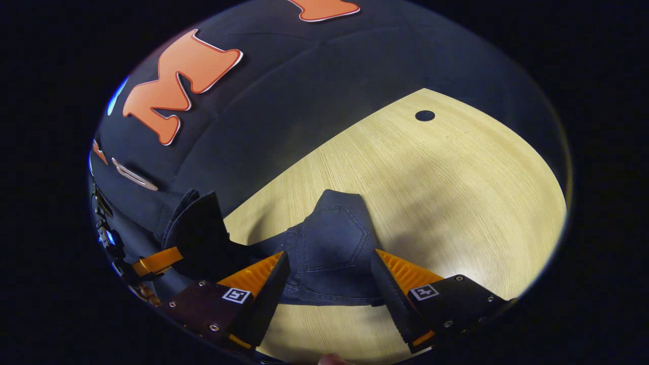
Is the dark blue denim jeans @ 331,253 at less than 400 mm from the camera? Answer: Yes.
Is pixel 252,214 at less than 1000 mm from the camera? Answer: Yes.
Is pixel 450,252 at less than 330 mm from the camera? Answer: Yes.
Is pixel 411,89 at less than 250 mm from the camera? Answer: No.
